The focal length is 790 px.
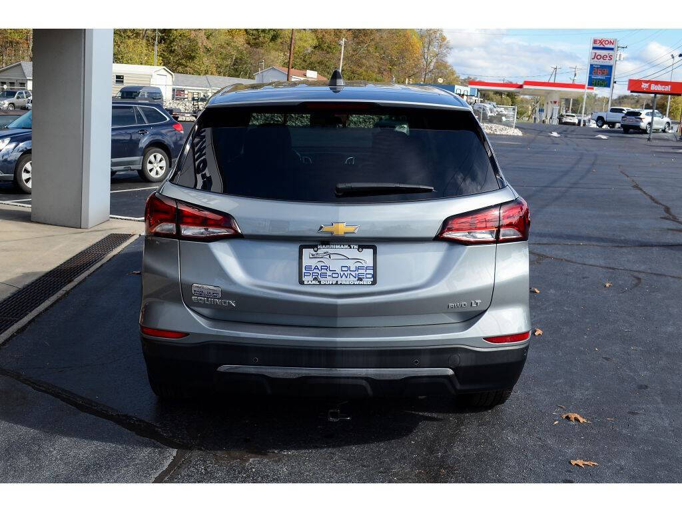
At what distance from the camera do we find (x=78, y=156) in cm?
1039

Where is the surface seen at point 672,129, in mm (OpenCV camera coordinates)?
(30919, -11777, 73750)

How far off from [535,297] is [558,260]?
6.57 feet

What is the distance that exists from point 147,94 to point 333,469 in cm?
4917

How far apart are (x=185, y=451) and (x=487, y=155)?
2147mm

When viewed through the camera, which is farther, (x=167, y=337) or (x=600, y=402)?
(x=600, y=402)

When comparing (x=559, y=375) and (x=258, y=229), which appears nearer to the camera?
(x=258, y=229)

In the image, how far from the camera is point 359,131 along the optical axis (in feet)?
12.7

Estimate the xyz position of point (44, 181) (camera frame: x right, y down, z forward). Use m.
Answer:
(-3.98, -1.00, 10.61)

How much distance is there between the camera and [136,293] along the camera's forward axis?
24.5 ft

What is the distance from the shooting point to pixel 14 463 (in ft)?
12.6

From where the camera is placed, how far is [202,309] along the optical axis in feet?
12.4

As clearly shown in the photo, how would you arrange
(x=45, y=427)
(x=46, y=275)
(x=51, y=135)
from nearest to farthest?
(x=45, y=427)
(x=46, y=275)
(x=51, y=135)

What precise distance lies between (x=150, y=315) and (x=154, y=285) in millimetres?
150

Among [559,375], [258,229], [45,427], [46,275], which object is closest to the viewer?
[258,229]

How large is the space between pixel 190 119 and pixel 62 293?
3228 cm

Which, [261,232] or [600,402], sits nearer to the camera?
[261,232]

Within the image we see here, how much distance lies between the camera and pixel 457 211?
372 centimetres

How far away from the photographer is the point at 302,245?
365 cm

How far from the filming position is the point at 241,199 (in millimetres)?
3707

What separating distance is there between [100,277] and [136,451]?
171 inches

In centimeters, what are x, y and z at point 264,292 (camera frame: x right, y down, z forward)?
(-36, 17, 366)

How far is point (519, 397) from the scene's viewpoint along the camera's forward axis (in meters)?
4.96
